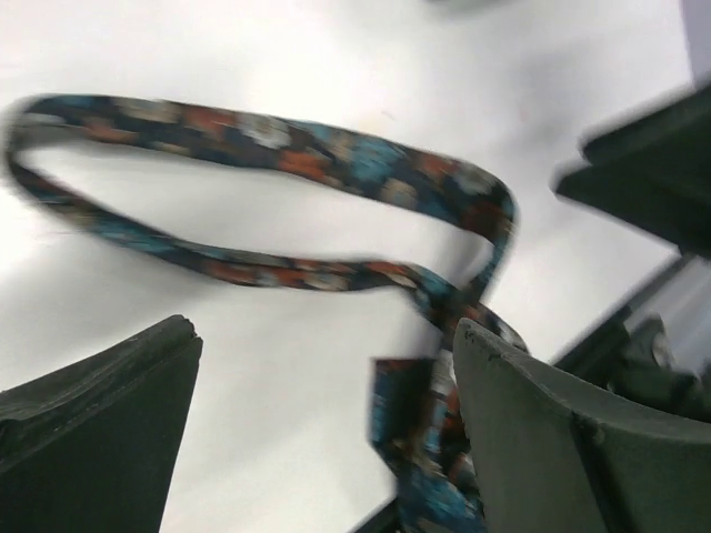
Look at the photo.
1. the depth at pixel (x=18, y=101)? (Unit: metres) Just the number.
0.209
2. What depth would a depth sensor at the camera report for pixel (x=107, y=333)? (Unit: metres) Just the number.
0.232
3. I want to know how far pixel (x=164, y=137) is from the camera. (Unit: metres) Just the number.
0.228
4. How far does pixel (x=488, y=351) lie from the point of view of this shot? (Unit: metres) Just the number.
0.114
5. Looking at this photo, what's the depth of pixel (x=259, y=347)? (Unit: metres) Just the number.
0.277
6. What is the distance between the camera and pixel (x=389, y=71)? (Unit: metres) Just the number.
0.322
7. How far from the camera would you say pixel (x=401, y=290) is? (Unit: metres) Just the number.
0.332
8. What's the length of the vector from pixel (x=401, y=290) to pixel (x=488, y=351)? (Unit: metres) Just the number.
0.218
